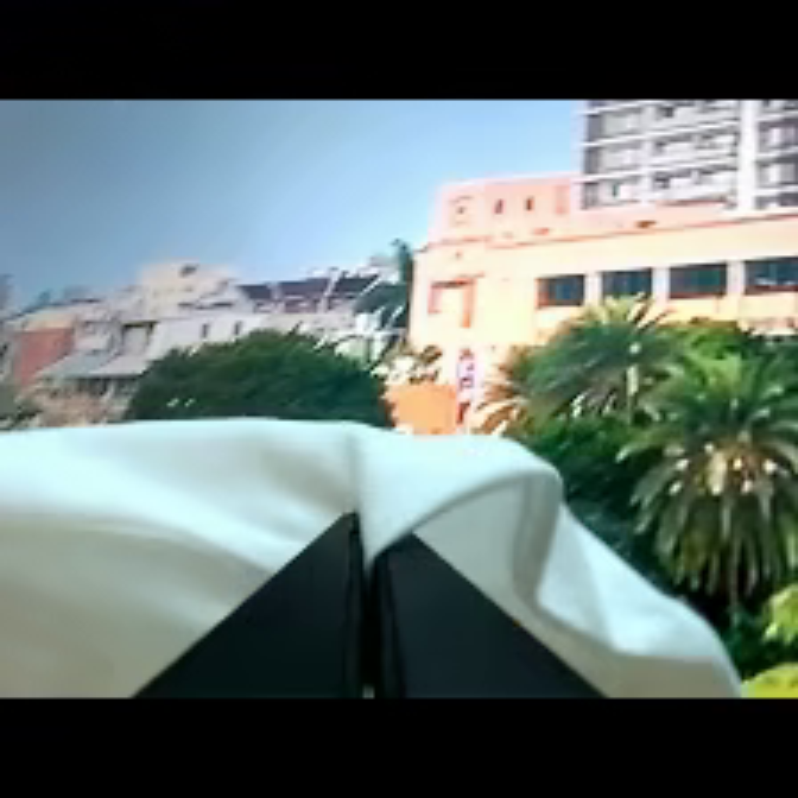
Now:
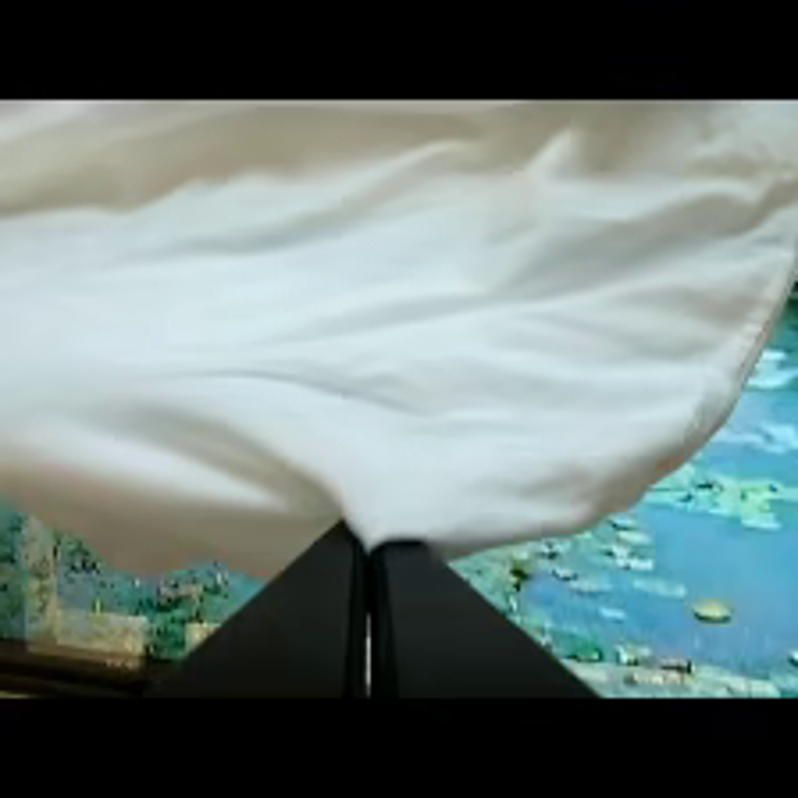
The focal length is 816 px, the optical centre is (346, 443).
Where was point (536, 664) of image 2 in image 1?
on the gripper
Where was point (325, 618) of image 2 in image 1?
on the gripper
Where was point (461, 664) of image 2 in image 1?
on the gripper
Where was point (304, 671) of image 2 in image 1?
on the gripper
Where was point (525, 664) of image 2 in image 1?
on the gripper
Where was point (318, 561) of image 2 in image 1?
on the gripper
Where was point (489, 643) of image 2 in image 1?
on the gripper
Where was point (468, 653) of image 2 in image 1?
on the gripper
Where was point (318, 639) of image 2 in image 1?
on the gripper
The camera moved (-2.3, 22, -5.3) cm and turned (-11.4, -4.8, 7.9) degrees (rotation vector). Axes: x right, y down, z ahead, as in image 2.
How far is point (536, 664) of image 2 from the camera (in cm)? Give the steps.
Match in image 1: it moves with the camera, so can't triangulate
Estimated depth ~ 10.4 cm
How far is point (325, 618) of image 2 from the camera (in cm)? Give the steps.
Match in image 1: it moves with the camera, so can't triangulate
Estimated depth ~ 11.8 cm
